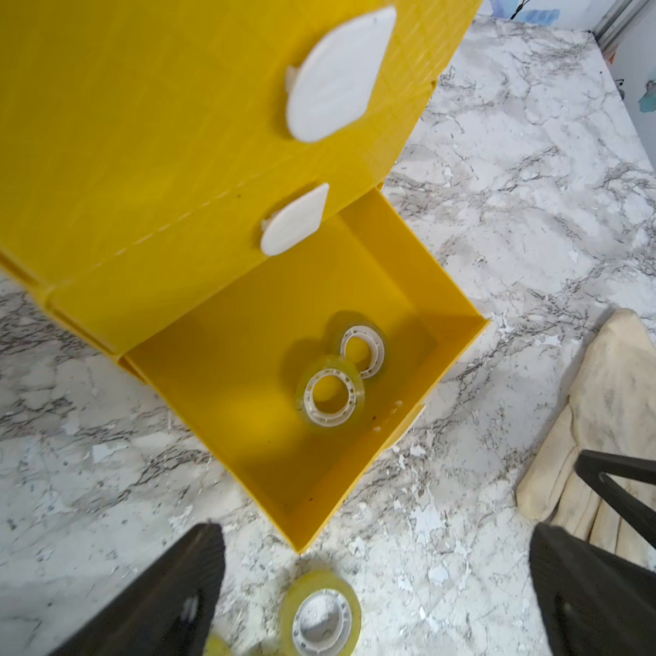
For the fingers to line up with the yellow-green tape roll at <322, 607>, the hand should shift 3.5 cm left.
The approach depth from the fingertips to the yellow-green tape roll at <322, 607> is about 7.5 cm.
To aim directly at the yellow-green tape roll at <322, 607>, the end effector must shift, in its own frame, down.
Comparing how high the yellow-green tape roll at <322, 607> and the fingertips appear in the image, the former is lower.
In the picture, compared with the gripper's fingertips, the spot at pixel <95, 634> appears lower.
